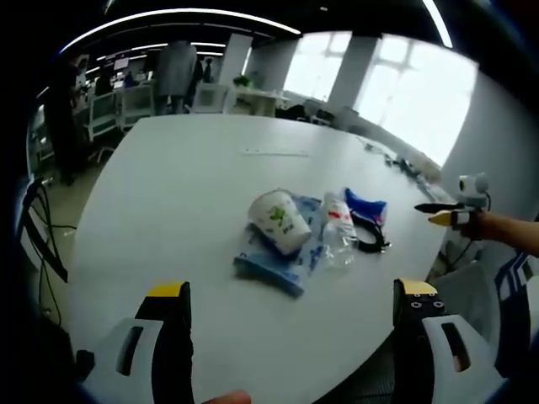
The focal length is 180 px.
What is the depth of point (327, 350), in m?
0.169
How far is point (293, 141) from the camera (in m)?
0.766
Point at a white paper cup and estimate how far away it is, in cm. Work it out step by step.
Pixel: (274, 214)
Opposite edges: (259, 197), (303, 243)
Size in the image = sqrt((303 - 259)^2 + (243 - 197)^2) = 64 px
Real size ≈ 9.2 cm
Depth = focal length * real size / size in the image = 180 * 9.2 / 64 = 25.9 cm
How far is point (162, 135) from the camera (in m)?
0.511
